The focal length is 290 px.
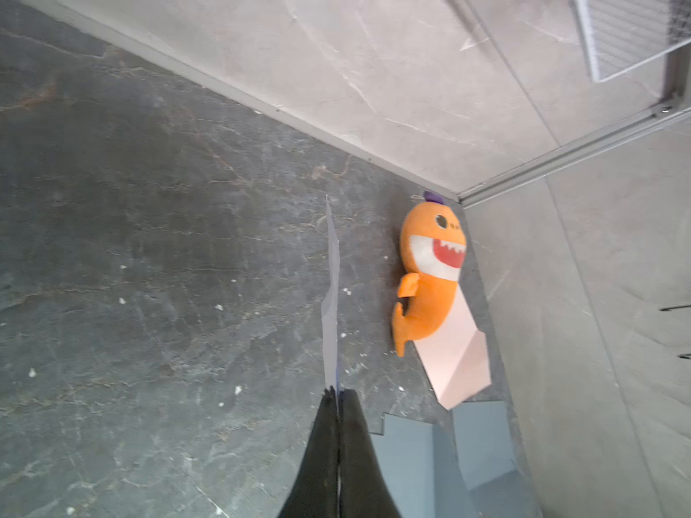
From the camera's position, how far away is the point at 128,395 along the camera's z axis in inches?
7.94

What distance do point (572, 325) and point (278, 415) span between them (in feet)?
2.237

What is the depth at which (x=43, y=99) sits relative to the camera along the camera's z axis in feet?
0.677

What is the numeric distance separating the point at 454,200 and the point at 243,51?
61.4cm

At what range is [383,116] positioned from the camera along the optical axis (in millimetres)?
453

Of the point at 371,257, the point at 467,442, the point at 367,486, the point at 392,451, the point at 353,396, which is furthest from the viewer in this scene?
the point at 467,442

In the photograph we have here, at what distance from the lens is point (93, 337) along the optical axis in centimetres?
19.6

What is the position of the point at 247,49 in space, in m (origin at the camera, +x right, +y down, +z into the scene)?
(-0.111, -0.221, 0.316)

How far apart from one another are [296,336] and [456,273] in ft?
0.856

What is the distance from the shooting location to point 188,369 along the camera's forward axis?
23.1cm

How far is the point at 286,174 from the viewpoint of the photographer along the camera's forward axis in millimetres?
355

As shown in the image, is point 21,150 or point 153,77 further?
point 153,77

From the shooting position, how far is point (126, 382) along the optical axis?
0.203 metres

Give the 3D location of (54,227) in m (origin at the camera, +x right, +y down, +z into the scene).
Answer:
(-0.201, -0.021, 0.195)

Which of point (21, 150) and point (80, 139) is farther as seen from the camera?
point (80, 139)

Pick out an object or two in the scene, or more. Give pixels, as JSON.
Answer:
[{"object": "paper", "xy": [332, 304]}]

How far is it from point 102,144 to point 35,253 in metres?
0.093

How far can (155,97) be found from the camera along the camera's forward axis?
264 millimetres
